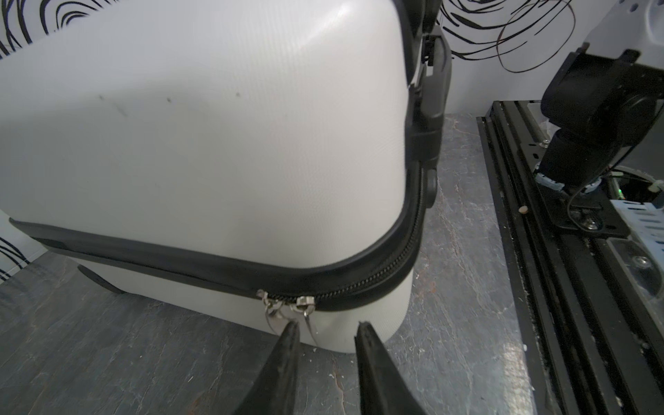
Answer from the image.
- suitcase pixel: x=215, y=143
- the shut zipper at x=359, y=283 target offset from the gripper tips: right: 0.01 meters, up: 0.01 meters and forward: 0.02 meters
